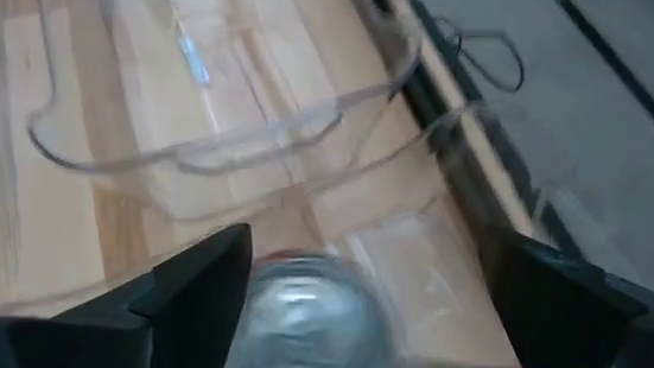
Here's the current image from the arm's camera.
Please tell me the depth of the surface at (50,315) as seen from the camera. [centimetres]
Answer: 22.0 cm.
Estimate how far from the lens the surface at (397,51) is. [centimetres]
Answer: 29.7 cm.
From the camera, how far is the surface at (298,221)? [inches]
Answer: 9.8 in.
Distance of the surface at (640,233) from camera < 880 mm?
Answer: No.
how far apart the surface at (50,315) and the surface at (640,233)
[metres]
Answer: 1.464 m.
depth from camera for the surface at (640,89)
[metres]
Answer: 1.401 m.
